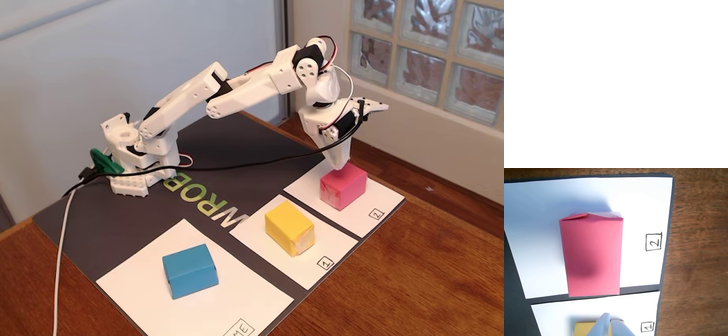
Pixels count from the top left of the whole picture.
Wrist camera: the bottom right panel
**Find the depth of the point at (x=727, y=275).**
Roughly 142 mm

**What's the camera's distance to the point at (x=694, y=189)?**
Roughly 115 mm

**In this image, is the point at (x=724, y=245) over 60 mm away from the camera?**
Yes

